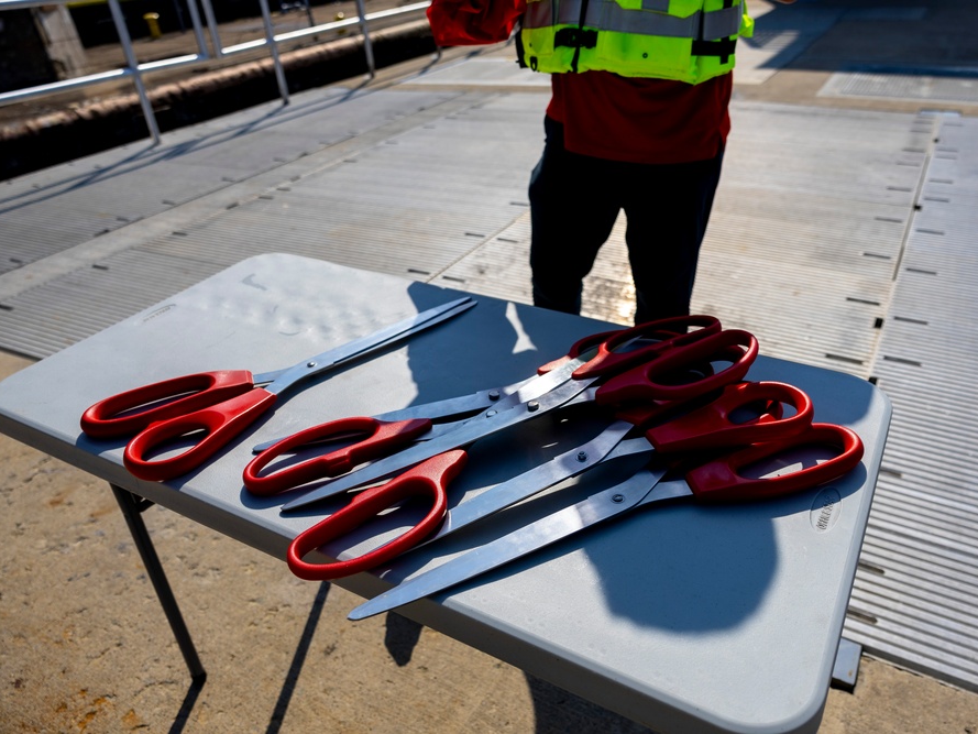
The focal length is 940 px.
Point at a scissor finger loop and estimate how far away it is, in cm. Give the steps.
Location: (331, 461)
Endpoints: (243, 479), (430, 422)
Size in pixels = √((430 - 243)² + (479 - 422)²) = 195 px
True size ≈ 24.8 cm
Depth = focal length · true size / size in pixels = 940 · 24.8 / 195 = 119.5 cm
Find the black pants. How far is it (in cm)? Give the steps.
Location: (592, 219)
Endpoints: (533, 217), (702, 232)
Size in pixels = √((702 - 533)² + (232 - 217)²) = 170 px
True size ≈ 35.1 cm
Depth = focal length · true size / size in pixels = 940 · 35.1 / 170 = 194.1 cm
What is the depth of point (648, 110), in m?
1.80
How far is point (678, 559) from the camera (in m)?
1.06
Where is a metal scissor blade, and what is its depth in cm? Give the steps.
Location: (517, 543)
Endpoints: (348, 617), (665, 472)
Size in pixels = √((665 - 348)² + (617 - 472)²) = 349 px
True size ≈ 39.6 cm
Depth = focal length · true size / size in pixels = 940 · 39.6 / 349 = 106.7 cm
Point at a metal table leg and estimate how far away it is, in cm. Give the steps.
Location: (160, 579)
Endpoints: (120, 486), (201, 682)
Size in pixels = √((201 - 120)² + (682 - 486)²) = 212 px
True size ≈ 36.9 cm
Depth = focal length · true size / size in pixels = 940 · 36.9 / 212 = 163.6 cm
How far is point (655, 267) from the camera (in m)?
1.96
